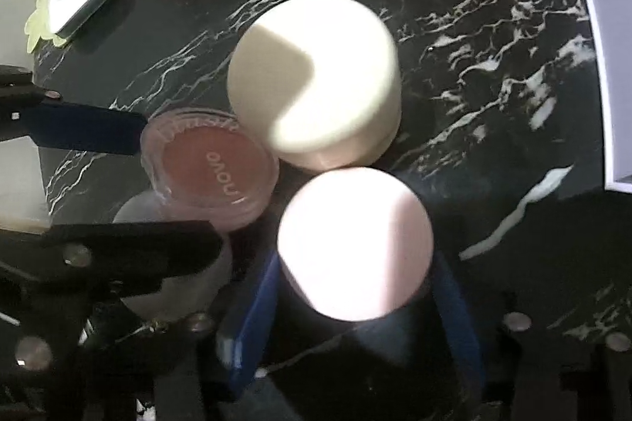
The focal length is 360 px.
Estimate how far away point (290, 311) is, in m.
0.131
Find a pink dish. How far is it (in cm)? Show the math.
Position in the image: (354, 234)
Endpoints: (312, 180), (401, 306)
Size in pixels = √((401 − 312)² + (306 − 180)²) = 154 px
Actual size ≈ 5.0 cm
Distance = focal length × actual size ÷ size in pixels = 360 × 5.0 ÷ 154 = 11.7 cm
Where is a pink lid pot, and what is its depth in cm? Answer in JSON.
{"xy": [207, 171], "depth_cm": 11.7}
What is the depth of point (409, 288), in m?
0.107
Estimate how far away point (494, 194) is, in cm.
13.0
